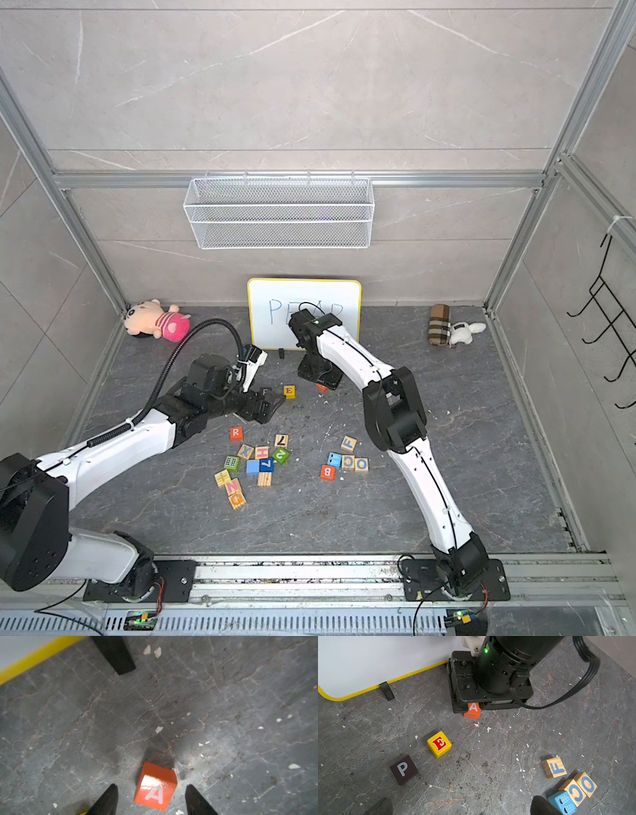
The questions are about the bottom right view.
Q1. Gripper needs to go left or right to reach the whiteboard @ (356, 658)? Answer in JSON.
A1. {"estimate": "left"}

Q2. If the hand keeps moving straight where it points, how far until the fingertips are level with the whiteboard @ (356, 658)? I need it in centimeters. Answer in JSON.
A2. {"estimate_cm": 17.0}

